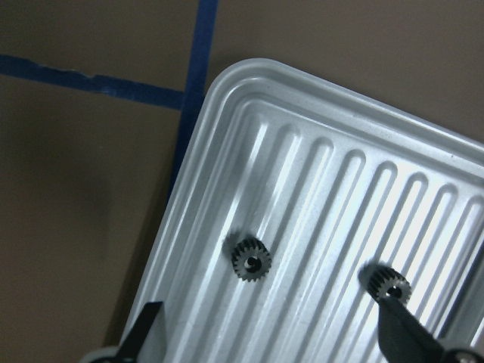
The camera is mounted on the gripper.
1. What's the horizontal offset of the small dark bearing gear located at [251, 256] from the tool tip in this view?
Left: 0.7 cm.
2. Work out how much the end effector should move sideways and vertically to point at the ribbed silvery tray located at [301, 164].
Right: 2.0 cm, up: 6.3 cm.
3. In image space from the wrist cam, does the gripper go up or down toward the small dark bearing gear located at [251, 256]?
Up.
